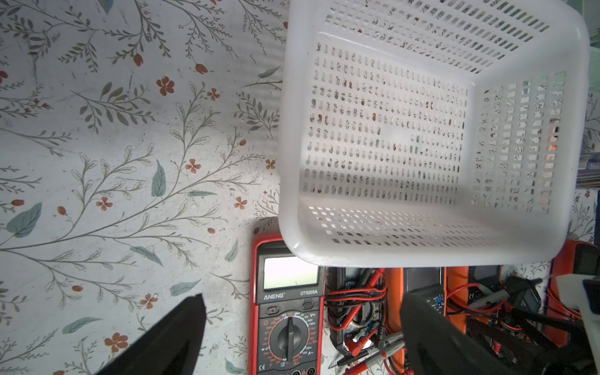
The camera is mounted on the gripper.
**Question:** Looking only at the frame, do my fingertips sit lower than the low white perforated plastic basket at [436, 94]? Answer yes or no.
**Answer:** Yes.

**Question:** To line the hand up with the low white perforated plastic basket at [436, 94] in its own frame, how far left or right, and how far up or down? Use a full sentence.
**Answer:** The sideways and vertical offset from the gripper's axis to the low white perforated plastic basket at [436, 94] is 205 millimeters to the right and 62 millimeters up.

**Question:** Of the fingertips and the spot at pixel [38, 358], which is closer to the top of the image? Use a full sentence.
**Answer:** The fingertips are closer to the top edge than the spot at pixel [38, 358].

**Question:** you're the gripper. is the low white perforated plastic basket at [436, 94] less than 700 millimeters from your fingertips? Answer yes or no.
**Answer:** yes

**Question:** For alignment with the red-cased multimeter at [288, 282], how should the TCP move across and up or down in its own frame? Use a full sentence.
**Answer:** In the gripper's frame, pointing the fingers straight at the red-cased multimeter at [288, 282] calls for a shift of 12 millimeters to the left and 105 millimeters down.

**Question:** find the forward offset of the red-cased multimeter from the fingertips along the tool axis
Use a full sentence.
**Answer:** Along the gripper's pointing direction, the red-cased multimeter lies ahead of the fingertips by 101 millimeters.

